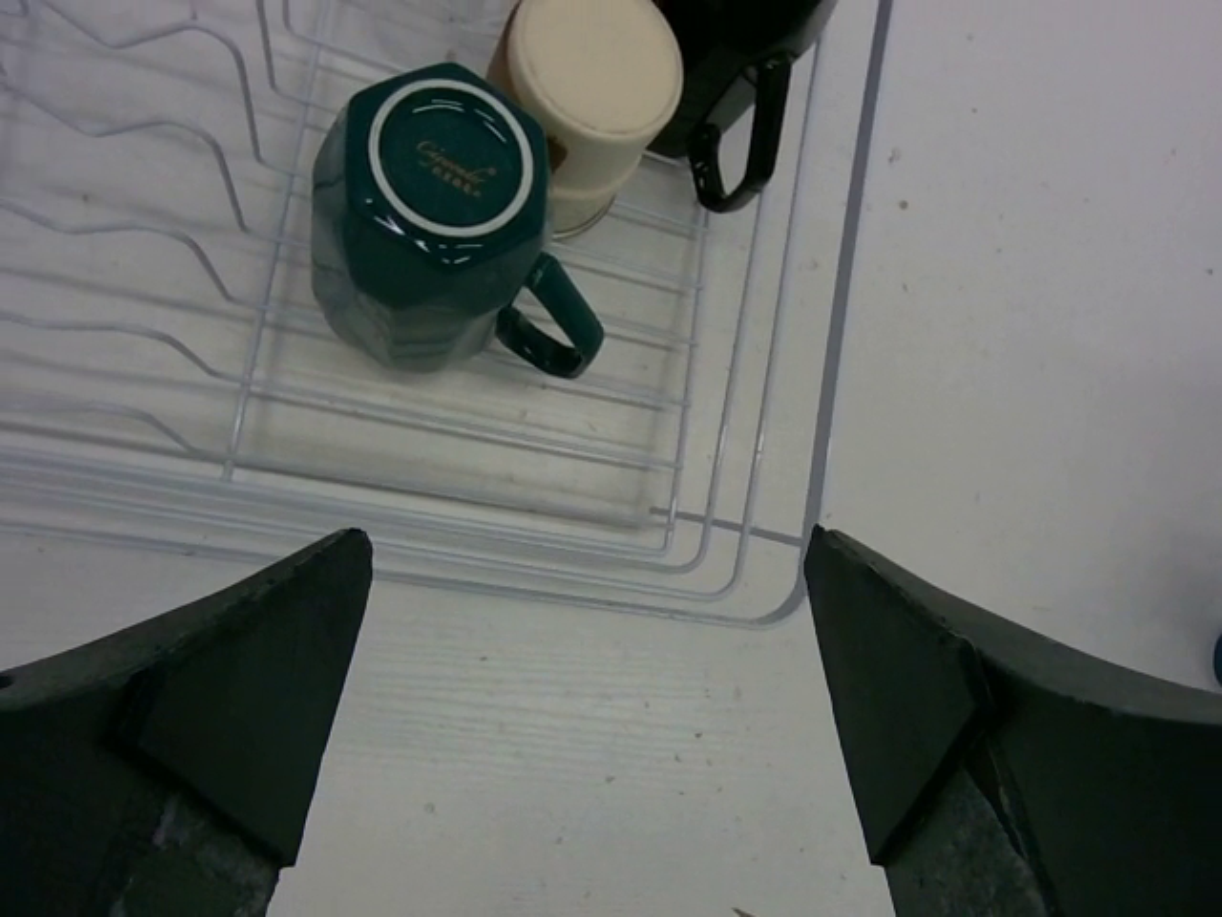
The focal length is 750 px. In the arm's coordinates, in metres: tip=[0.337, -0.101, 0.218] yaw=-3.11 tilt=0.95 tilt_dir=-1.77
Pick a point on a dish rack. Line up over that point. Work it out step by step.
Dish rack: pixel (188, 411)
Spot straight below the gripper: (464, 549)
Offset right in the picture ~ -0.116 m
Offset up in the picture ~ 0.059 m
Picture right, in the arm's axes = (cos(yaw), sin(yaw)) = (cos(-3.11), sin(-3.11)) = (-1.000, -0.032)
Picture up, in the arm's axes = (-sin(yaw), cos(yaw)) = (0.032, -1.000)
Move = offset right * picture right + offset up * picture up = -0.116 * (-1.000, -0.032) + 0.059 * (0.032, -1.000) = (0.118, -0.055) m
Goal = tip + move = (0.337, -0.101) + (0.118, -0.055) = (0.455, -0.156) m
Distance to move = sqrt(0.118**2 + (-0.055)**2) = 0.130 m
Lined up before moving (within 0.02 m)? 0.130 >= 0.02, so no
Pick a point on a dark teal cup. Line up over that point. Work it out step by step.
Dark teal cup: pixel (430, 167)
Spot straight below the gripper: (464, 549)
Offset right in the picture ~ -0.026 m
Offset up in the picture ~ 0.114 m
Picture right, in the arm's axes = (cos(yaw), sin(yaw)) = (cos(-3.11), sin(-3.11)) = (-1.000, -0.032)
Picture up, in the arm's axes = (-sin(yaw), cos(yaw)) = (0.032, -1.000)
Move = offset right * picture right + offset up * picture up = -0.026 * (-1.000, -0.032) + 0.114 * (0.032, -1.000) = (0.030, -0.113) m
Goal = tip + move = (0.337, -0.101) + (0.030, -0.113) = (0.367, -0.214) m
Distance to move = sqrt(0.030**2 + (-0.113)**2) = 0.117 m
Lined up before moving (within 0.02 m)? 0.117 >= 0.02, so no
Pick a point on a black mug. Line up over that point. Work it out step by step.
Black mug: pixel (739, 46)
Spot straight below the gripper: (464, 549)
Offset right in the picture ~ 0.089 m
Offset up in the picture ~ 0.194 m
Picture right, in the arm's axes = (cos(yaw), sin(yaw)) = (cos(-3.11), sin(-3.11)) = (-1.000, -0.032)
Picture up, in the arm's axes = (-sin(yaw), cos(yaw)) = (0.032, -1.000)
Move = offset right * picture right + offset up * picture up = 0.089 * (-1.000, -0.032) + 0.194 * (0.032, -1.000) = (-0.083, -0.197) m
Goal = tip + move = (0.337, -0.101) + (-0.083, -0.197) = (0.254, -0.298) m
Distance to move = sqrt((-0.083)**2 + (-0.197)**2) = 0.214 m
Lined up before moving (within 0.02 m)? 0.214 >= 0.02, so no
